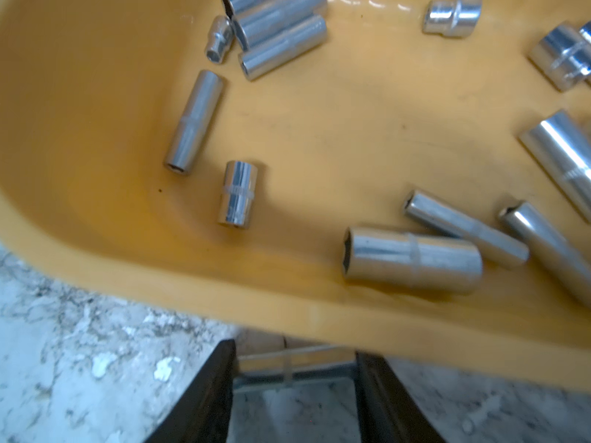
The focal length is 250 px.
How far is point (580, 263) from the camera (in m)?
0.10
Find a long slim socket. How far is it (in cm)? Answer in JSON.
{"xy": [194, 123], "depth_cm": 11.1}
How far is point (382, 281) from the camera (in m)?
0.09
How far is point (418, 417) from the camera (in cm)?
6.0
